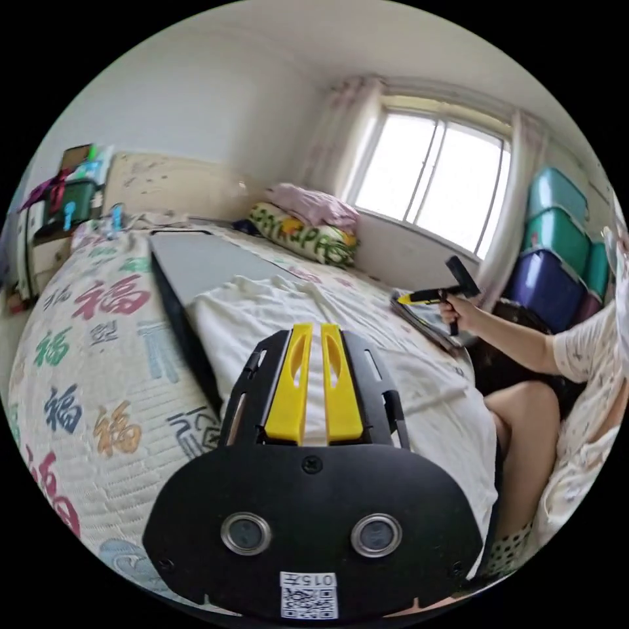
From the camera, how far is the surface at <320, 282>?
100.3 cm
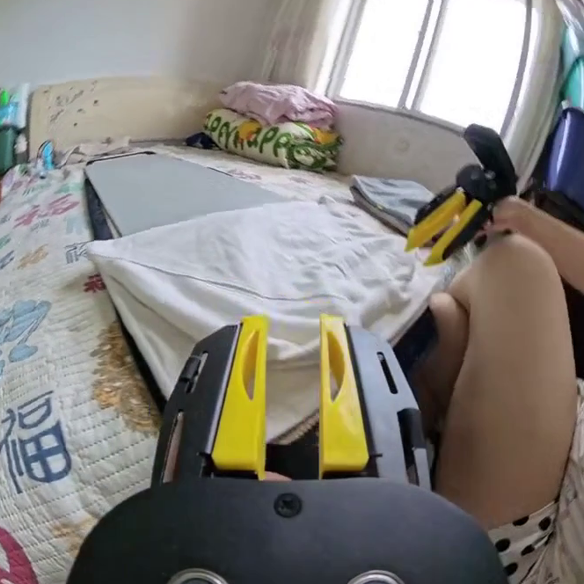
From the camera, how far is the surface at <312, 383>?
27.7 cm
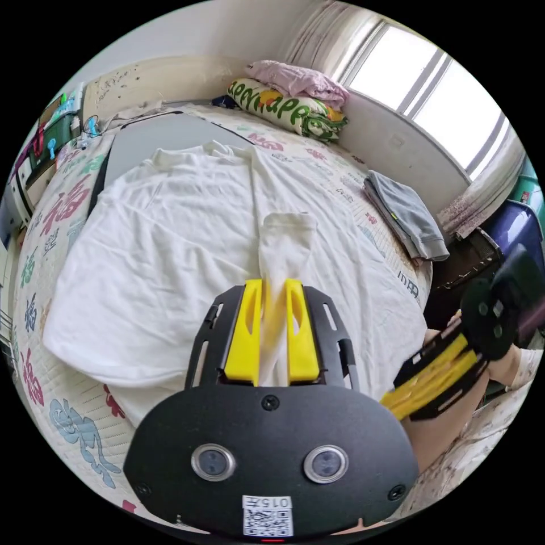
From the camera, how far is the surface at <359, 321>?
26.2 cm
